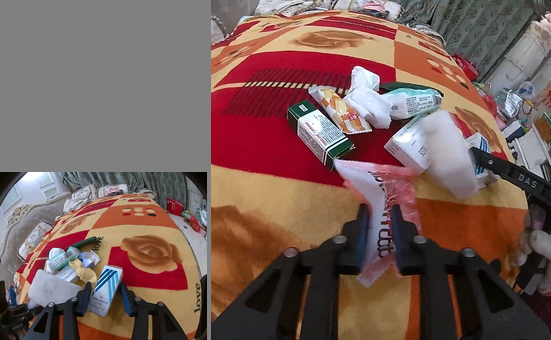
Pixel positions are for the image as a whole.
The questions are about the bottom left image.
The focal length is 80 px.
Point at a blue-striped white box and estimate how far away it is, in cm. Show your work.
Location: (107, 288)
Edge pixels: (95, 285), (115, 293)
Size in the image = sqrt((115 - 95)^2 + (293 - 285)^2) = 22 px
Physical size: about 2.8 cm
Distance = focal length * physical size / size in the image = 80 * 2.8 / 22 = 10.2 cm
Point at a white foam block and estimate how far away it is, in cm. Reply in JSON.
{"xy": [52, 288], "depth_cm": 10.2}
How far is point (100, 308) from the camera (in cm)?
9.2
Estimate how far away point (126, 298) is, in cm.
8.2
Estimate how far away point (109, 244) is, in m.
0.189
